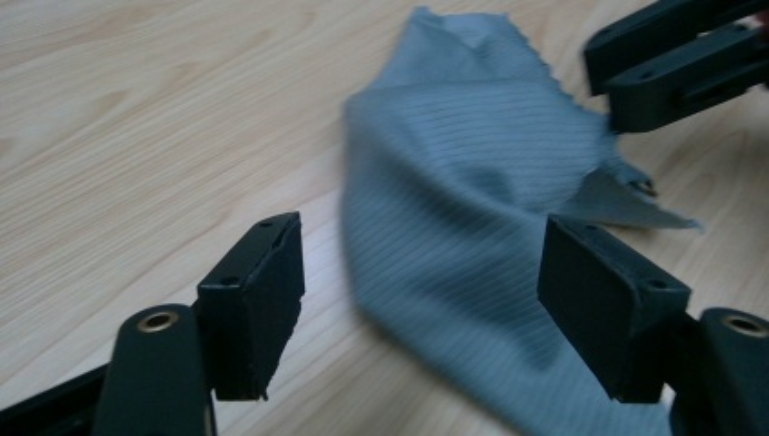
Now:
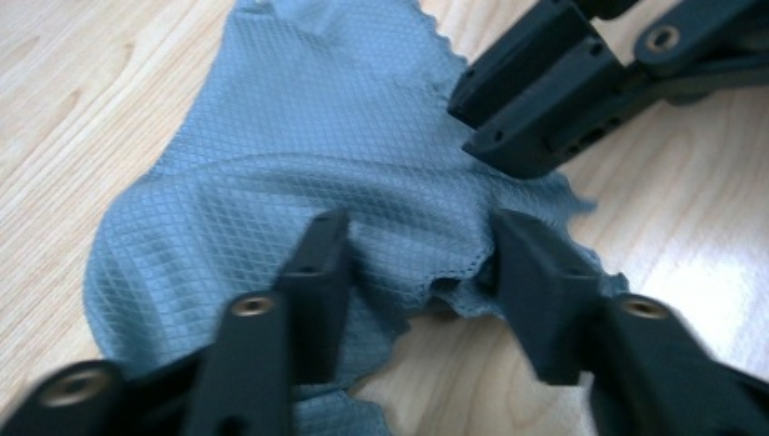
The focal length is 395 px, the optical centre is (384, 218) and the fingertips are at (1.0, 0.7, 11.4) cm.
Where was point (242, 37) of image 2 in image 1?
[422, 32]
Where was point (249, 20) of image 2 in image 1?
[427, 25]
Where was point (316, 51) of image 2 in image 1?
[473, 59]
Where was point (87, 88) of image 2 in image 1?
[275, 31]
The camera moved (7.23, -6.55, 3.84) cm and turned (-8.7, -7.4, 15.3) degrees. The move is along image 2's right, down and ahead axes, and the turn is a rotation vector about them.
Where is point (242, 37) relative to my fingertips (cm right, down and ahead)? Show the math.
In image 1: (422, 32)
Lens distortion: small
With the camera's turn undone = (422, 32) rotated by (8.7, 7.4, -15.3) degrees = (415, -61)
Parallax in x = 415 − 242 = 173 px
Pixels from centre = 415 − 384 = 31 px
Depth = (focal length × move right − pixels from centre × move ahead) / parallax = (395 × 7.23 − 31 × 3.84) / 173 = (2855.85 − 119.04) / 173 = 2736.81 / 173 = 15.8 cm
Right of the camera = (x − centre x) × depth / focal length = (242 − 384) × 15.8 / 395 = -5.7 cm
Down from the camera = (y − centre y) × depth / focal length = (37 − 218) × 15.8 / 395 = -7.2 cm
Offset = (right, down, depth) − fingertips = (-5.7, -7.2, 15.8) − (1.0, 0.7, 11.4) = (-6.7, -7.9, 4.4) cm
Between the fingers? no
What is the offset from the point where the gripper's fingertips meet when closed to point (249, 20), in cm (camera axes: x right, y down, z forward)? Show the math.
In image 1: (427, 25)
Lens distortion: small
With the camera's turn undone = (427, 25) rotated by (8.7, 7.4, -15.3) degrees = (418, -71)
Parallax in x = 418 − 249 = 169 px
Pixels from centre = 418 − 384 = 34 px
Depth = (focal length × move right − pixels from centre × move ahead) / parallax = (395 × 7.23 − 34 × 3.84) / 169 = (2855.85 − 130.56) / 169 = 2725.29 / 169 = 16.1 cm
Right of the camera = (x − centre x) × depth / focal length = (249 − 384) × 16.1 / 395 = -5.5 cm
Down from the camera = (y − centre y) × depth / focal length = (20 − 218) × 16.1 / 395 = -8.1 cm
Offset = (right, down, depth) − fingertips = (-5.5, -8.1, 16.1) − (1.0, 0.7, 11.4) = (-6.5, -8.8, 4.7) cm
Between the fingers? no
